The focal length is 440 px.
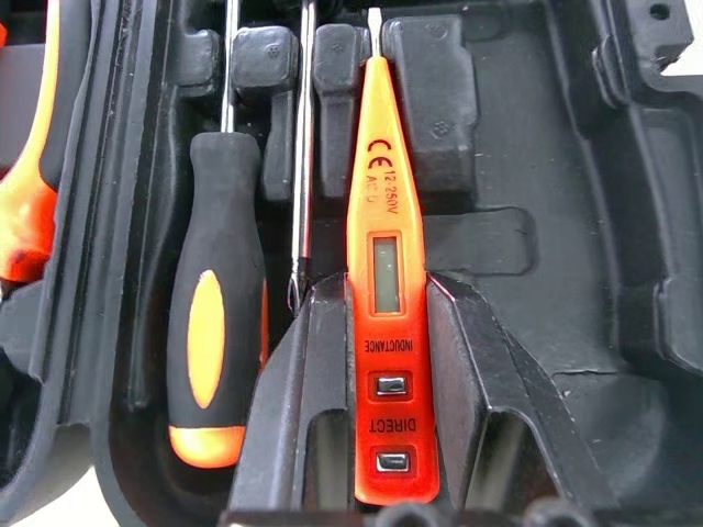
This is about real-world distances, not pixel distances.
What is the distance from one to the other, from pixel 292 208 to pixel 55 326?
0.213ft

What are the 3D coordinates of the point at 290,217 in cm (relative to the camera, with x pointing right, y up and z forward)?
(-1.6, 1.3, 11.6)

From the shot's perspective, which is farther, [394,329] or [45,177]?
[45,177]

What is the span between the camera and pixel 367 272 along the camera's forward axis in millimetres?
91

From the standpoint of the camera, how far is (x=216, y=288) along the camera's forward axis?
10.4 cm

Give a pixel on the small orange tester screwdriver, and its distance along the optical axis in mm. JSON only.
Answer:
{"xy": [383, 276], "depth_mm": 91}

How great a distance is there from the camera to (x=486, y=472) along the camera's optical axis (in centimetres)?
6.3

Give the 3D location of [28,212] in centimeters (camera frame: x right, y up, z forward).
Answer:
(-8.5, 1.4, 11.3)

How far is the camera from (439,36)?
0.381 feet

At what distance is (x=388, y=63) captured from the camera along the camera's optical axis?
0.12m

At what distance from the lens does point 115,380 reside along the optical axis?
0.10m

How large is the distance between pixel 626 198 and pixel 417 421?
0.08 meters

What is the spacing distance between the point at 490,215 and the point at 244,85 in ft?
0.25

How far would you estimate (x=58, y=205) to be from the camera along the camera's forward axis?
10.9 centimetres

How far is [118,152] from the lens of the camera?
0.371 ft

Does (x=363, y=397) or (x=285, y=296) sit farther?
(x=285, y=296)

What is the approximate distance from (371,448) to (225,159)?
0.08 m

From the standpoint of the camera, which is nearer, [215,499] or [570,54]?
[215,499]
